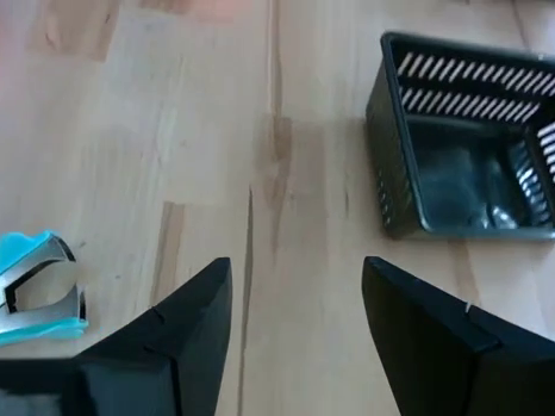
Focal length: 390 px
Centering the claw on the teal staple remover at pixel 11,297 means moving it 116 millimetres left and 32 millimetres down.
